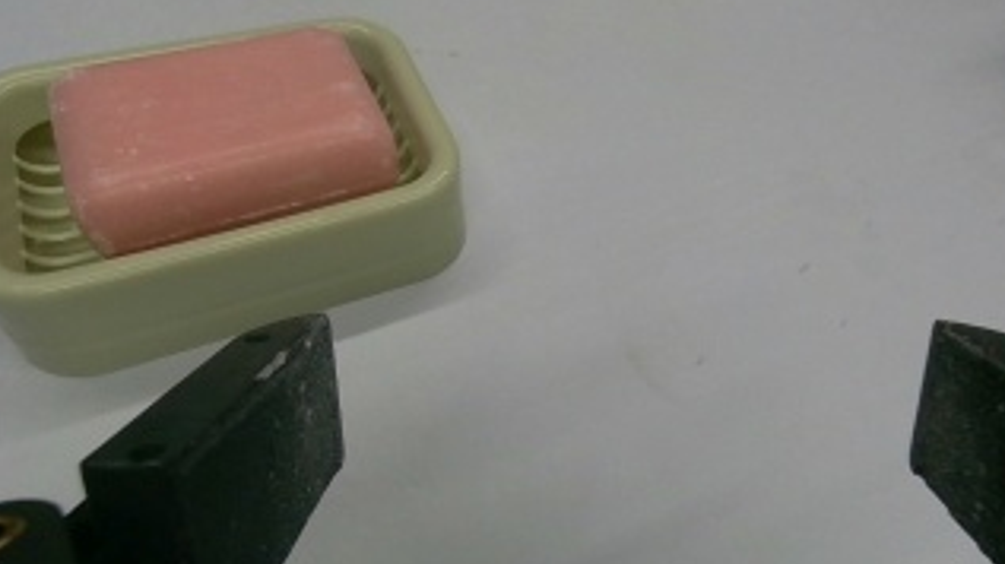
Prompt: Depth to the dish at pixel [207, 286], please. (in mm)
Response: Roughly 170 mm from the viewpoint.

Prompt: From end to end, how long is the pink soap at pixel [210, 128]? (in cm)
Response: around 7 cm

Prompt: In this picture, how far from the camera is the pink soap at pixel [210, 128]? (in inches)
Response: I'd say 7 in.

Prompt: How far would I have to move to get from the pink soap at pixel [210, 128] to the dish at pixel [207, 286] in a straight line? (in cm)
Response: It comes to 4 cm.

